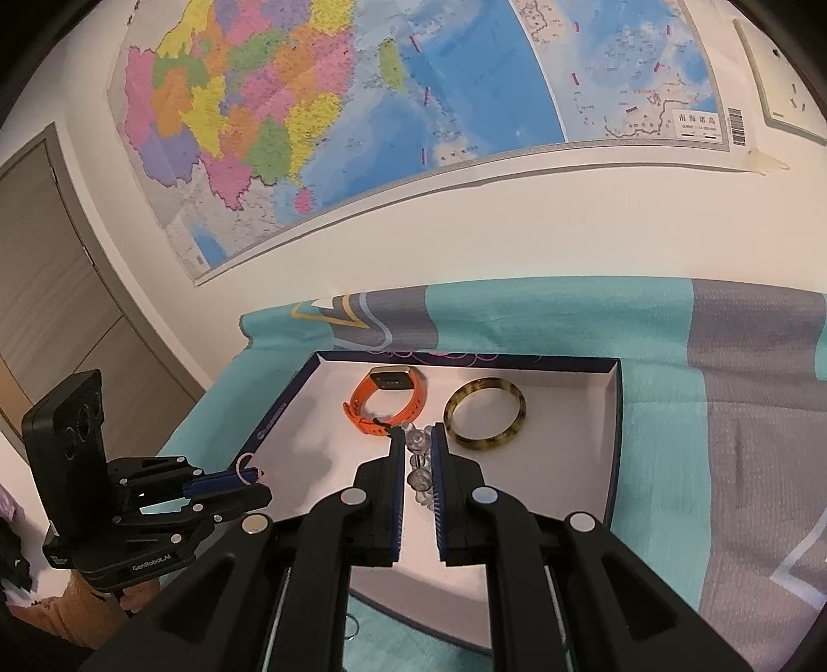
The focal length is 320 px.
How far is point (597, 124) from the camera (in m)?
0.15
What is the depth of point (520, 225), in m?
0.24
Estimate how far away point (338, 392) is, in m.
0.32
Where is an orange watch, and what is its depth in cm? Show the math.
Location: (383, 376)
Opposite edges: (362, 431), (415, 368)
Apparent size = √((415 − 362)² + (431 − 368)²) = 82 px
Physical size ≈ 6.8 cm
Distance from the camera = focal length × physical size / apparent size = 320 × 6.8 / 82 = 26.5 cm
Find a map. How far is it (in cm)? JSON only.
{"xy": [259, 115], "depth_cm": 24.2}
